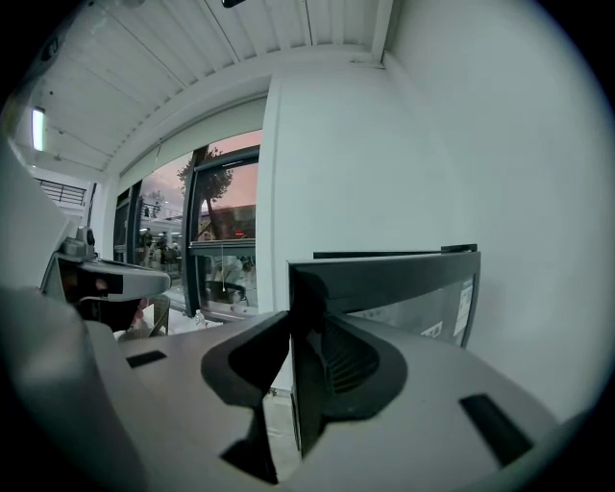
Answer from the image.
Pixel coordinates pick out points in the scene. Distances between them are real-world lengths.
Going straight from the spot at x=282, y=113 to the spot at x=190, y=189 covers 106.5 centimetres.
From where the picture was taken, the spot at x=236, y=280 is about 118.1 centimetres away.
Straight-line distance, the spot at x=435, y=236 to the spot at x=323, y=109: 101.3 centimetres.
